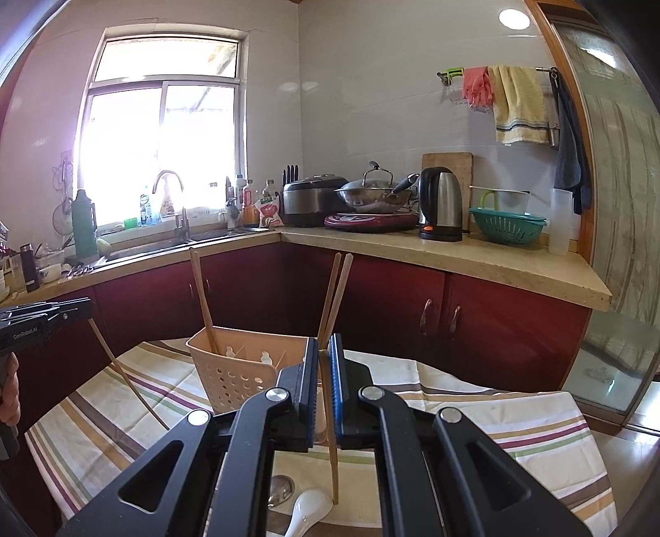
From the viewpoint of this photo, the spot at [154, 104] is 1009 millimetres away.
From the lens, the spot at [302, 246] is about 962 millimetres away.
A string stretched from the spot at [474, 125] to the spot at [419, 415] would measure 1199 millimetres.
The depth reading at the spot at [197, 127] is 1257 millimetres.
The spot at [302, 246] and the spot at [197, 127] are 1169 millimetres apart.
